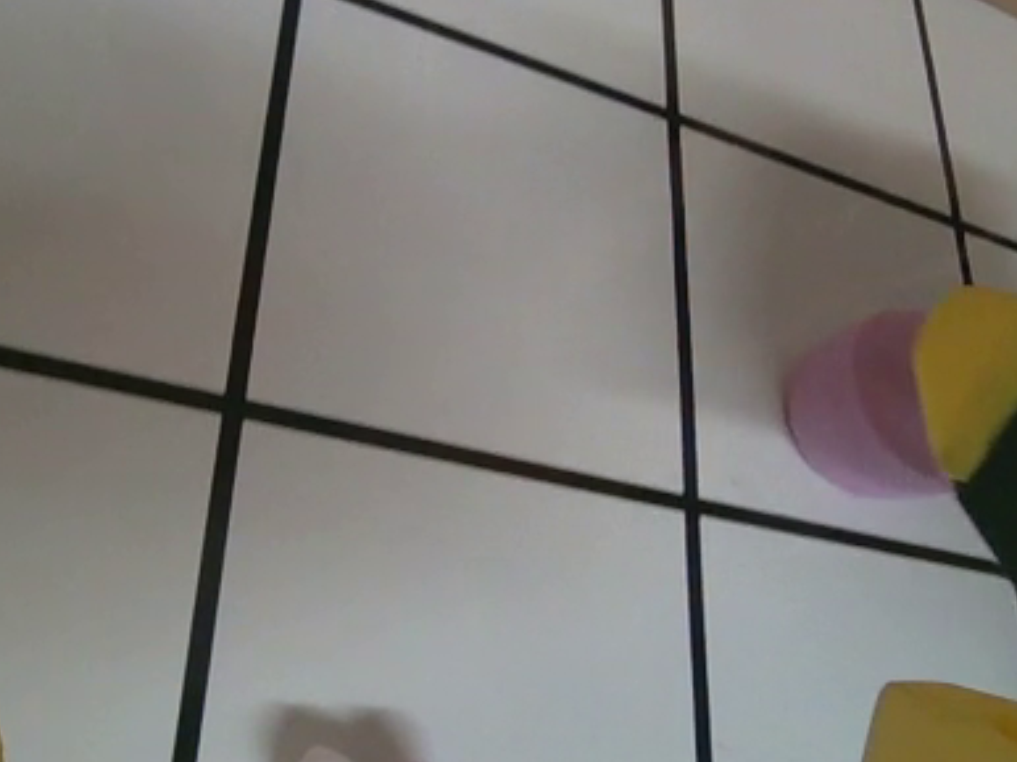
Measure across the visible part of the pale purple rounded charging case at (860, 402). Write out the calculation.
True size ≈ 3.8 cm
Edges: (849, 328), (875, 497)
Size in pixels = √((875 - 849)² + (497 - 328)²) = 171 px
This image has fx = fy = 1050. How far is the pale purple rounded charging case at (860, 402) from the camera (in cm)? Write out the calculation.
Distance = focal length × true size / size in pixels = 1050 × 3.8 / 171 = 23.3 cm
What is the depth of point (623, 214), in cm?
24.1
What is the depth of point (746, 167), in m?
0.266
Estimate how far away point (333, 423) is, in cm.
19.1
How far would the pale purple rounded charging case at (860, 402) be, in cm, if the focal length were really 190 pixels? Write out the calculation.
Distance = focal length × true size / size in pixels = 190 × 3.8 / 171 = 4.2 cm
